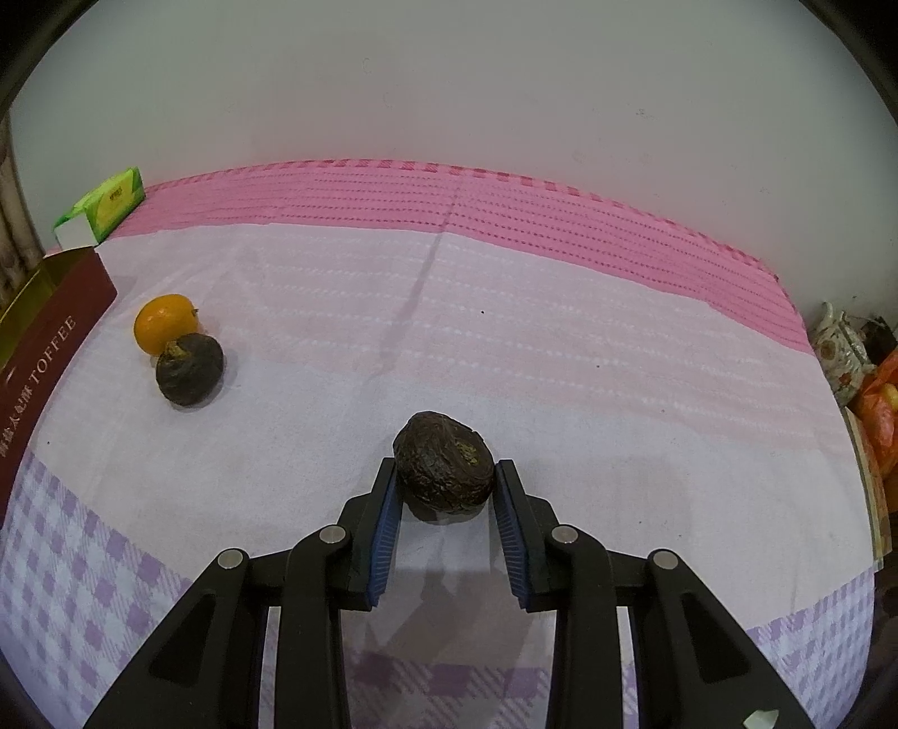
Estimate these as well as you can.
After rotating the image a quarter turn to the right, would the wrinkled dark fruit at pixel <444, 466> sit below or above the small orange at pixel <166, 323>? below
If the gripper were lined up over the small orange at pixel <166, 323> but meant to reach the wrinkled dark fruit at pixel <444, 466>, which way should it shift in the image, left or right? right
